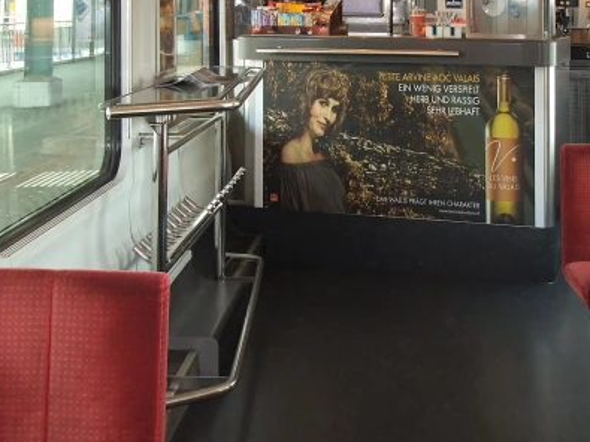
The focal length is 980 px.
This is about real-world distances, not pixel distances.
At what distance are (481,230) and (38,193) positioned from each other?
8.82 ft

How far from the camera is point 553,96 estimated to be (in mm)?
5209

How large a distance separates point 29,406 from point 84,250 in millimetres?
1710

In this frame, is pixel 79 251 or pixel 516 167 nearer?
pixel 79 251

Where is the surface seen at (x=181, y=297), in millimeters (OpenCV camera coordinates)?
(-534, 365, 4779)

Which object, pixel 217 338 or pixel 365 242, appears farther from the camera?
pixel 365 242

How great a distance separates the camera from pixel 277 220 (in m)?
5.99

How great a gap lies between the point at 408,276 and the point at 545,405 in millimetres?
2016

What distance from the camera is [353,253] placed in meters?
5.88

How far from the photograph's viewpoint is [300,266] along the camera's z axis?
5.98 metres

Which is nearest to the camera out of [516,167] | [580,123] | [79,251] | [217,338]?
[79,251]

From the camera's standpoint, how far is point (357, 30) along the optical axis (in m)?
7.90

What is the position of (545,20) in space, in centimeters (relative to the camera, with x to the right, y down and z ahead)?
(162, -131, 624)

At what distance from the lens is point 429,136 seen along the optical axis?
18.2 ft

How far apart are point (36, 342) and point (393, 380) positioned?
2133 millimetres

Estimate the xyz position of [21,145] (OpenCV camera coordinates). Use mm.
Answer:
(-952, -266, 3588)

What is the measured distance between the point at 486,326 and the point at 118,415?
2890 millimetres

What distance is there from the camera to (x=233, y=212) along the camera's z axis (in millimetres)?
6104

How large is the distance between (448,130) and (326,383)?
6.46 ft

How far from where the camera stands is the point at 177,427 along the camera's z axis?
145 inches

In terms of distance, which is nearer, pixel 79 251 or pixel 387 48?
pixel 79 251

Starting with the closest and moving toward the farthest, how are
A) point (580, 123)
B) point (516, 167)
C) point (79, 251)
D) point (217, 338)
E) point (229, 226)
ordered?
point (79, 251) < point (217, 338) < point (516, 167) < point (229, 226) < point (580, 123)

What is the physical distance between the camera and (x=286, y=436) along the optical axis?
355 cm
